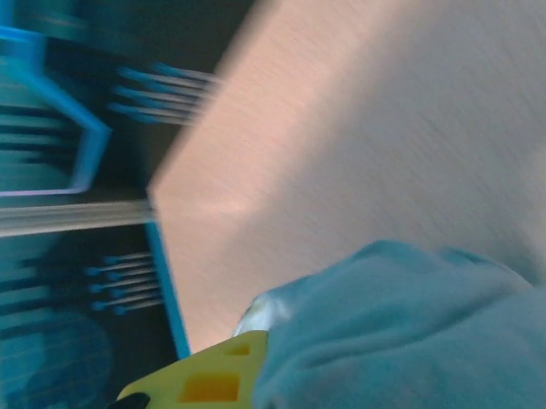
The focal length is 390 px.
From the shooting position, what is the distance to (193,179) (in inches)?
26.43

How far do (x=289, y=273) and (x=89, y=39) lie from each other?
366mm

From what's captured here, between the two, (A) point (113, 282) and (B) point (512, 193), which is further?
(A) point (113, 282)

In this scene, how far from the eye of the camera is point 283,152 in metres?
0.47

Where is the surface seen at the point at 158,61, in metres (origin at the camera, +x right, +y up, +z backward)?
(-0.152, 0.190, -0.510)

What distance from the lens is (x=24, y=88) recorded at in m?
0.48

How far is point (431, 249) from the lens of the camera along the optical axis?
32.3 cm

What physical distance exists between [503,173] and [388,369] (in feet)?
0.86

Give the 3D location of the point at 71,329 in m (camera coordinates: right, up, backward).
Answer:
(-0.385, -0.240, -0.724)

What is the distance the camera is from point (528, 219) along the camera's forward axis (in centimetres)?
26.6

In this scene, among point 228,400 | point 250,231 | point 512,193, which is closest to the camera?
point 228,400

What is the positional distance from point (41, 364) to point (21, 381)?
1.54 inches

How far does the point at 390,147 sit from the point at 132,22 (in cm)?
32.6

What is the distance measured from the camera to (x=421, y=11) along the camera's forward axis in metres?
0.32

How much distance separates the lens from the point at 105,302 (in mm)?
777

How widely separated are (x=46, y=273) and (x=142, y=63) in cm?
48.5

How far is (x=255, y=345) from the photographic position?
8.1 cm

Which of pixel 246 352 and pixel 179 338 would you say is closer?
pixel 246 352

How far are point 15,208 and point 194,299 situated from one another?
395 millimetres

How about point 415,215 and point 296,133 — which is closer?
point 415,215

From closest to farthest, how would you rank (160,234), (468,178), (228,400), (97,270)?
(228,400), (468,178), (97,270), (160,234)

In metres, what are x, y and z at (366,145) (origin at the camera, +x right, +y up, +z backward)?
(0.090, 0.057, -0.372)

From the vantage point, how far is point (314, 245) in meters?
0.44
